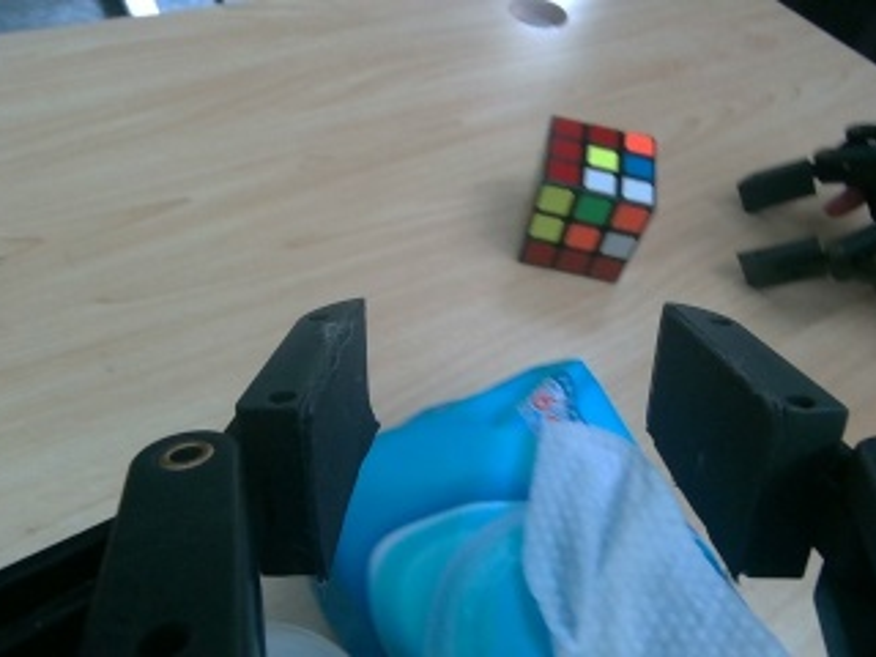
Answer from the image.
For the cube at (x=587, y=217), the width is 55 mm.
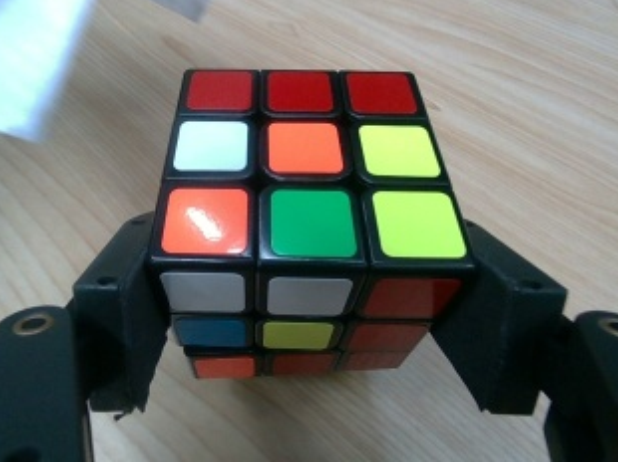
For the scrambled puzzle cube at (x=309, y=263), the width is 49 mm.
